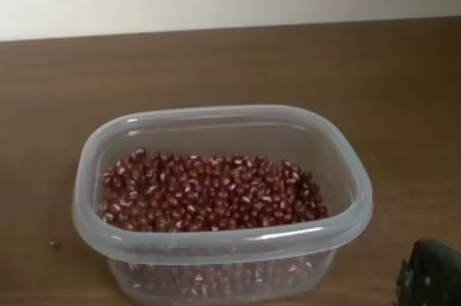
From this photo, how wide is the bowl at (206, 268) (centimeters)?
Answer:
15.3 cm
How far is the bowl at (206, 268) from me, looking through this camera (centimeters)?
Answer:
24.3 cm
